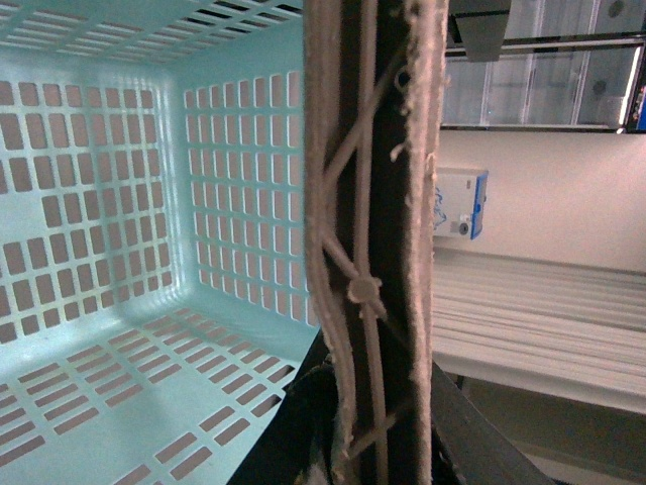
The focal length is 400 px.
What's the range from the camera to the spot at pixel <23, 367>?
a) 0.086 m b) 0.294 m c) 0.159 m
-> b)
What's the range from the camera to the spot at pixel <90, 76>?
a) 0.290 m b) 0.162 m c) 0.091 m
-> a)
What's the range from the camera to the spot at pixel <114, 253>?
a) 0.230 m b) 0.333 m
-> b)
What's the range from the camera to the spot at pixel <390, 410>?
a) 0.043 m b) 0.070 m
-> b)
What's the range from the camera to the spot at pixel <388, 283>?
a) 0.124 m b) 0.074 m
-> b)
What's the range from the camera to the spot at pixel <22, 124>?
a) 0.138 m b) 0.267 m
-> b)
